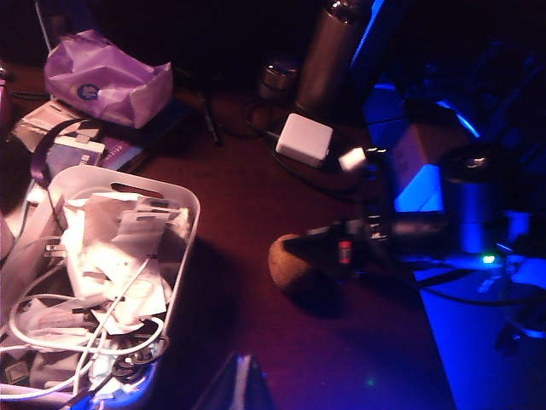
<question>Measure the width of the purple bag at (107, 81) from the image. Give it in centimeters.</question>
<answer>9.4 cm.</answer>
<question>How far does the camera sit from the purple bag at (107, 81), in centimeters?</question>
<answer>50.7 cm.</answer>
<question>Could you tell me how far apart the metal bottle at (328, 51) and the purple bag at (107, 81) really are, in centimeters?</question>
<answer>32.1 cm.</answer>
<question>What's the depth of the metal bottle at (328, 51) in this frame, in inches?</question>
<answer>23.4 in.</answer>
